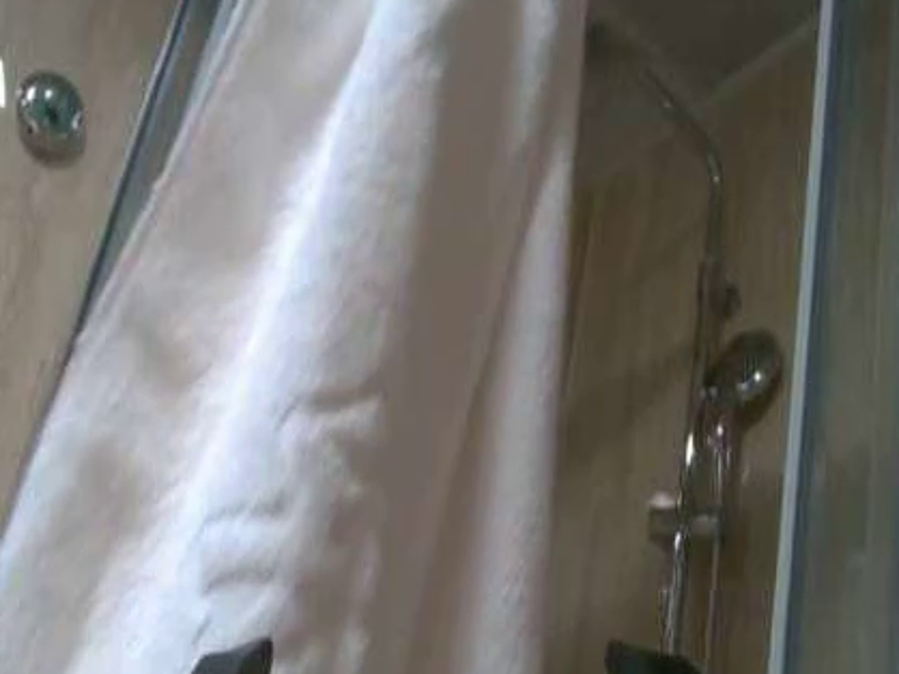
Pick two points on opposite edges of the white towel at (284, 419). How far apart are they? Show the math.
Real span ≈ 21.8 cm
Opposite edges: (56, 399), (551, 443)
Span in pixels = √((551 - 56)² + (443 - 399)²) = 497 px
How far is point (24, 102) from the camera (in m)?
0.976
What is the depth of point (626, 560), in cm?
105.5
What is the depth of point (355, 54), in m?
0.337
